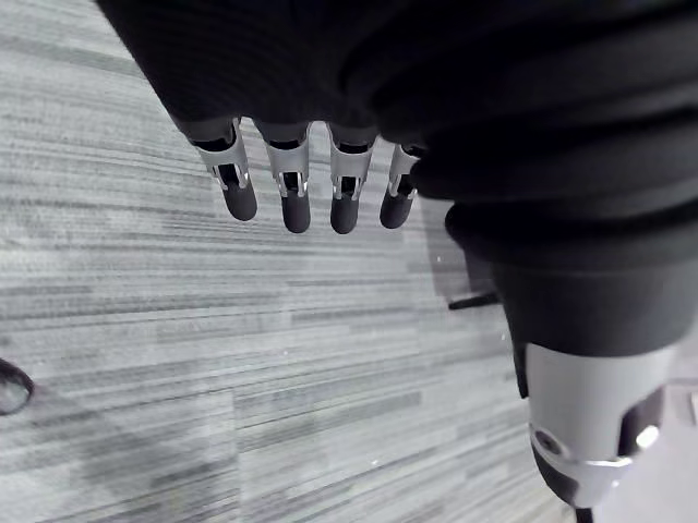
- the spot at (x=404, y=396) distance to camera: 72.4cm
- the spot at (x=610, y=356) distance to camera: 8.6cm
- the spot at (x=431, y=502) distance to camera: 70.8cm
